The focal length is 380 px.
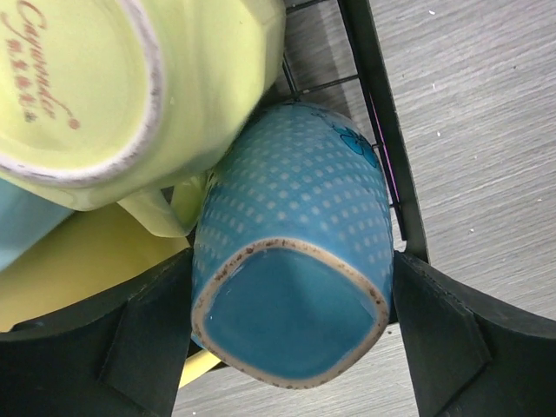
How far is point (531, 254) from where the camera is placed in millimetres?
240

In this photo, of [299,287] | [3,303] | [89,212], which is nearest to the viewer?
[299,287]

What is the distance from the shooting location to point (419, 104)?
202mm

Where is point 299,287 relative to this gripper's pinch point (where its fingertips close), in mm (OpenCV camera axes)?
(-1, 3, -46)

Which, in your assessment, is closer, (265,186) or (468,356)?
(468,356)

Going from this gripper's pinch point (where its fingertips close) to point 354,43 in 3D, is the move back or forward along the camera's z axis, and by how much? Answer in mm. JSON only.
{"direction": "forward", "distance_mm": 40}

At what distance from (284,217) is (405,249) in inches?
6.30

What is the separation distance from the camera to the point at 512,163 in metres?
0.214

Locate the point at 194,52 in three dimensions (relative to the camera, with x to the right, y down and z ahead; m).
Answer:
(-0.016, -0.029, 0.072)

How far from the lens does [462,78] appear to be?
7.68 inches

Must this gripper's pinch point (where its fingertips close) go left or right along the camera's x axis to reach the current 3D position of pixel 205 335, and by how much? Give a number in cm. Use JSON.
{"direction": "left", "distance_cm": 2.9}

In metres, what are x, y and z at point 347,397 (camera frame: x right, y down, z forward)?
(0.057, 0.155, 0.302)

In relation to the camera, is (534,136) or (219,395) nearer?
(534,136)

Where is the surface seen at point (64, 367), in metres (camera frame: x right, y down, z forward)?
(-0.036, 0.027, 0.065)

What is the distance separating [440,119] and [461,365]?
0.521 ft

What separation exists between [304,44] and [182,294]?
13.8 centimetres

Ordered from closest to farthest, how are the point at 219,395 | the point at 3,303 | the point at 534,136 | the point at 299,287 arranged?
the point at 299,287 → the point at 3,303 → the point at 534,136 → the point at 219,395

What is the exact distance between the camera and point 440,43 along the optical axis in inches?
7.41

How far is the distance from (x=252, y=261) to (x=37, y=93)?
0.194 ft

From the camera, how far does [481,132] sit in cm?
20.7

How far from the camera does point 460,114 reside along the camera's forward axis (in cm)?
20.3

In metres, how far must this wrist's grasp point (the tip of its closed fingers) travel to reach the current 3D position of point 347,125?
0.057

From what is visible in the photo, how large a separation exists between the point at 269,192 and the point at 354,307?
0.134 ft

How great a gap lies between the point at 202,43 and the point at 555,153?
0.226 meters

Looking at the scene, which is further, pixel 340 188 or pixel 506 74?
pixel 506 74

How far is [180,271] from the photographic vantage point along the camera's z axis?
0.404 ft

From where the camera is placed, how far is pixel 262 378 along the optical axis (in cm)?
11.8
